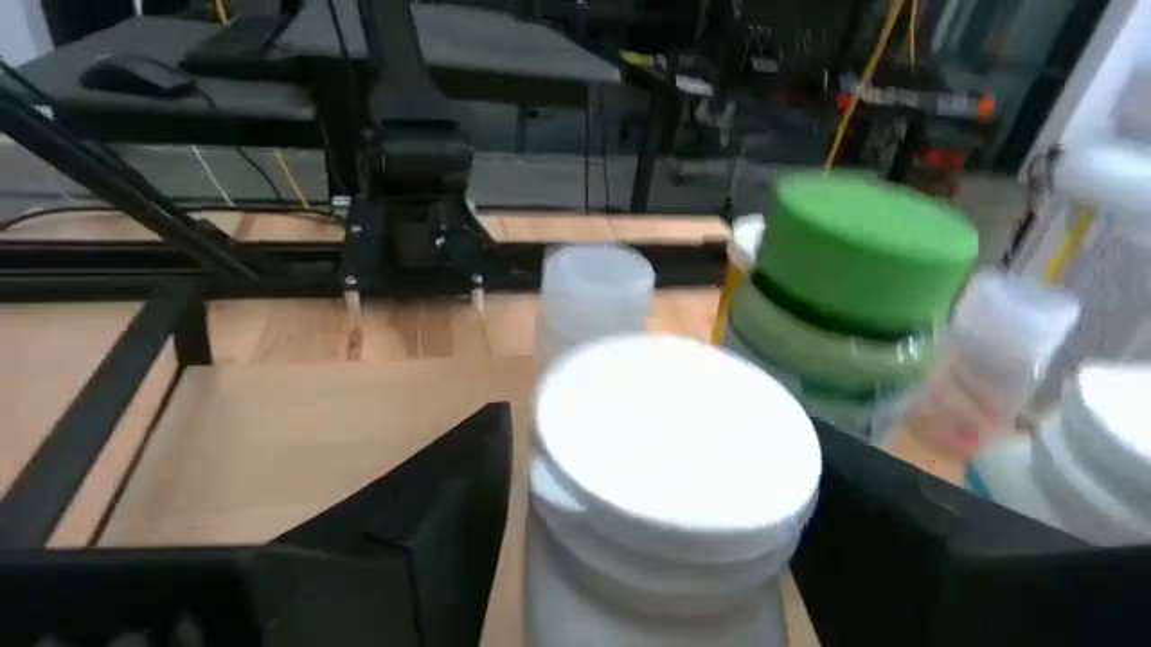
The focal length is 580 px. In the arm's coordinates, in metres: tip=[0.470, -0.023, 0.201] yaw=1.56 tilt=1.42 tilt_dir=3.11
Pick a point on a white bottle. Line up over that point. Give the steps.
White bottle: at (677, 464)
Spot straight below the gripper: below the image
Gap right in the image ≈ -0.002 m
Gap up in the image ≈ -0.033 m, ignoring height (the point only appears above the landing spot because of the viewpoint)
Image right, in the arm's axes = (cos(yaw), sin(yaw)) = (cos(1.56), sin(1.56)) = (0.011, 1.000)
Image up, in the arm's axes = (-sin(yaw), cos(yaw)) = (-1.000, 0.011)
Move = gap right × image right + gap up × image up = -0.002 × (0.011, 1.000) + (-0.033) × (-1.000, 0.011) = (0.033, -0.002) m
New position = tip + move = (0.470, -0.023) + (0.033, -0.002) = (0.503, -0.025) m
Distance to move = √(0.033² + (-0.002)²) = 0.033 m
Already lined up (within 0.02 m)? 0.033 ≥ 0.02, so no
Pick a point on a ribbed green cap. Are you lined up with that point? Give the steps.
Ribbed green cap: at (869, 250)
Spot straight below the gripper: below the image
Gap right in the image ≈ 0.041 m
Gap up in the image ≈ 0.019 m
Image right, in the arm's axes = (cos(yaw), sin(yaw)) = (cos(1.56), sin(1.56)) = (0.011, 1.000)
Image up, in the arm's axes = (-sin(yaw), cos(yaw)) = (-1.000, 0.011)
Move = gap right × image right + gap up × image up = 0.041 × (0.011, 1.000) + 0.019 × (-1.000, 0.011) = (-0.019, 0.041) m
New position = tip + move = (0.470, -0.023) + (-0.019, 0.041) = (0.451, 0.018) m
Distance to move = √((-0.019)² + 0.041²) = 0.045 m
Lined up (within 0.02 m)? 0.045 ≥ 0.02, so no
